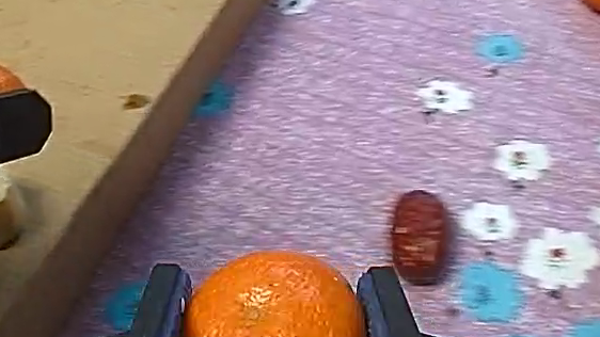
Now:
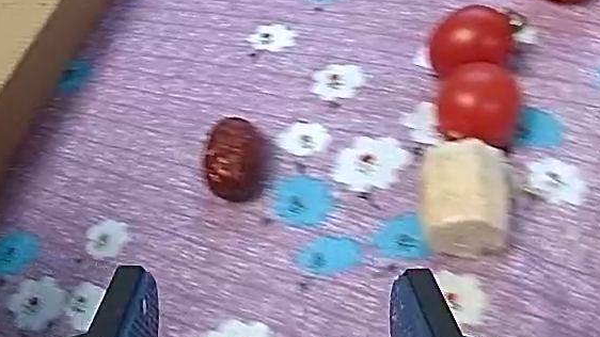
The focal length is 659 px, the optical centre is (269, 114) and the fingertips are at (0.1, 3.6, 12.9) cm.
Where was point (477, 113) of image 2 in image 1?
out of view
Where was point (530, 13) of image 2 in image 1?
out of view
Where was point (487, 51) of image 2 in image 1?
out of view
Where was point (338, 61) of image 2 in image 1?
[521, 136]
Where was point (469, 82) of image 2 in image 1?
out of view
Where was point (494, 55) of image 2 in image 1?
out of view
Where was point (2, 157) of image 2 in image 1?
[135, 191]
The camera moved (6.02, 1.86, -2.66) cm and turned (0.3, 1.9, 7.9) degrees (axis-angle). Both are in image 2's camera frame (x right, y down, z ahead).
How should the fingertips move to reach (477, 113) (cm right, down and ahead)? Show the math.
Match in image 1: out of view, so can't triangulate
Depth: about 20.7 cm
Right of the camera: about 6.8 cm
Down from the camera: about 0.0 cm
From the fingertips = (right, down, depth) - fingertips = (6.8, 0.0, 20.7) - (0.1, 3.6, 12.9) = (6.7, -3.6, 7.8) cm
Would closing now pinch that exact spot? no
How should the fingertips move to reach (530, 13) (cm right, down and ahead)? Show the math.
Match in image 1: out of view, so can't triangulate
Depth: about 25.9 cm
Right of the camera: about 10.9 cm
Down from the camera: about -4.3 cm
From the fingertips = (right, down, depth) - fingertips = (10.9, -4.3, 25.9) - (0.1, 3.6, 12.9) = (10.8, -7.9, 13.0) cm
Would closing now pinch that exact spot? no
